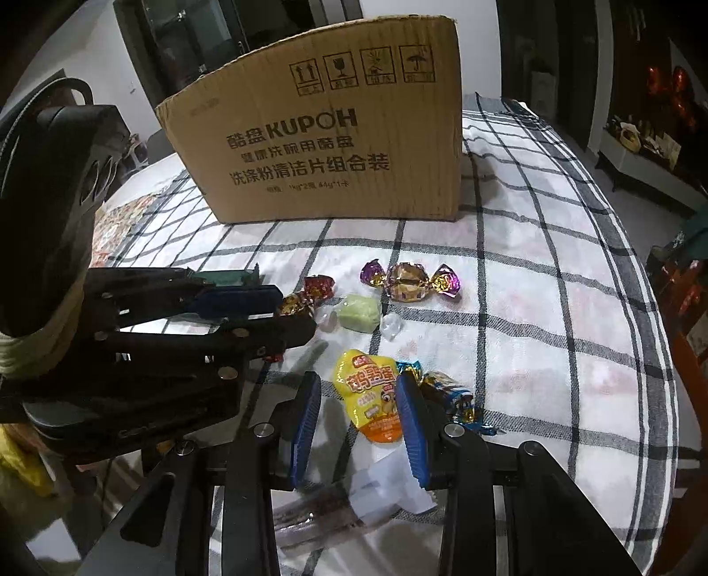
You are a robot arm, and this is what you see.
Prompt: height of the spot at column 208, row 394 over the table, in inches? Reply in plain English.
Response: The spot at column 208, row 394 is 3 in above the table.

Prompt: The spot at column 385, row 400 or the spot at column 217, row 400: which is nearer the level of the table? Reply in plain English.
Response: The one that's lower is the spot at column 385, row 400.

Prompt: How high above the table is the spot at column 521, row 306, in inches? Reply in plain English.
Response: Relative to the table, the height of the spot at column 521, row 306 is 0 in.

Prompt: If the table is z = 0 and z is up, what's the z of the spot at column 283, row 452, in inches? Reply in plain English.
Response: The spot at column 283, row 452 is 2 in above the table.

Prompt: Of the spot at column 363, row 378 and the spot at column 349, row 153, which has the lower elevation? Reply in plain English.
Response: The one that's lower is the spot at column 363, row 378.

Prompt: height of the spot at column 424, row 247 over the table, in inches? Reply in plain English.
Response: Measured up from the table, the spot at column 424, row 247 is at 0 in.

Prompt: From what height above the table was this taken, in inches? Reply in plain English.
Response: The camera is 5 in above the table.

